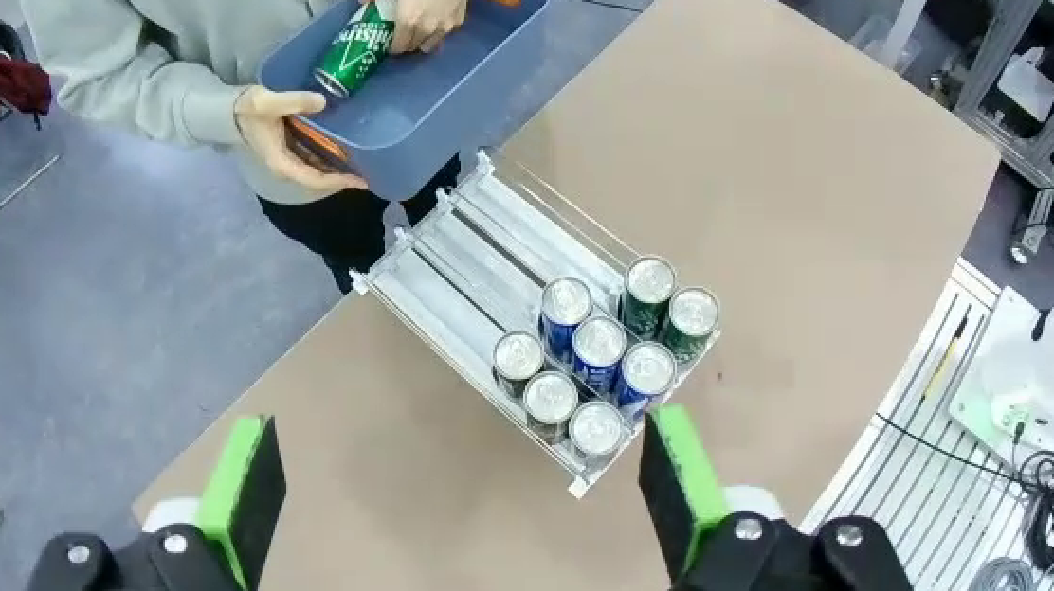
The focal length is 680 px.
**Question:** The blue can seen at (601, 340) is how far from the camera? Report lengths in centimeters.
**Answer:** I'd say 63.5 cm.

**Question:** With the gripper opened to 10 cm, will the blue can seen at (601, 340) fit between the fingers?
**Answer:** Yes

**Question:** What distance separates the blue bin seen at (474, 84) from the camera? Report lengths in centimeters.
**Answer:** The depth is 63.6 cm.

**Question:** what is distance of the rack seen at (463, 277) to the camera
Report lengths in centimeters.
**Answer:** Close to 83.6 cm.

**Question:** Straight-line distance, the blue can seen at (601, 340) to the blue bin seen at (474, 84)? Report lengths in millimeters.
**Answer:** Looks like 272 mm.

